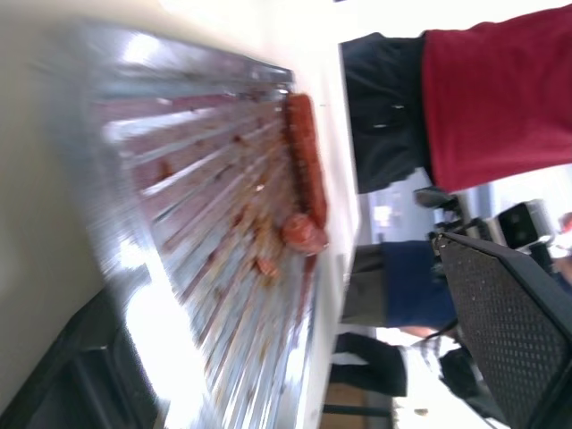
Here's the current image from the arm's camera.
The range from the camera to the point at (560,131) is 81.2 cm.
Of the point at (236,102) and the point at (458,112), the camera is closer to the point at (236,102).
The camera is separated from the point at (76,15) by 8.1 cm.
